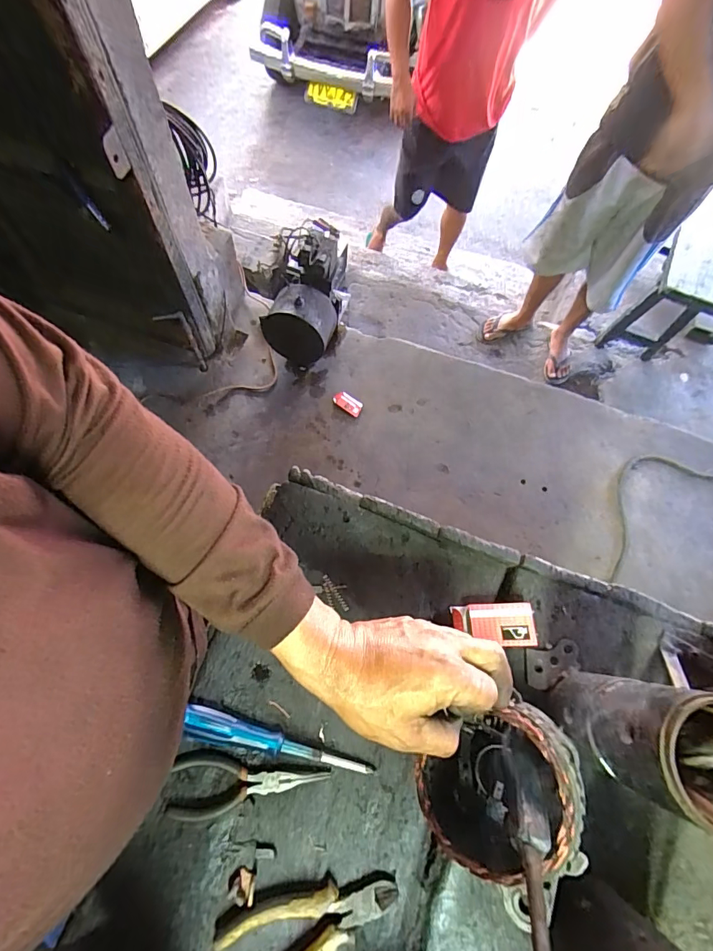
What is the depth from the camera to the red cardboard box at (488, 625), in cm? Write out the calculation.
Edges: (452, 625), (535, 622)
Actual size across the line of sight ≈ 8.6 cm
Apparent size = √((535 − 452)² + (625 − 622)²) = 83 px
Focal length ≈ 440 px
Depth = focal length × actual size ÷ apparent size = 440 × 8.6 ÷ 83 = 45.6 cm
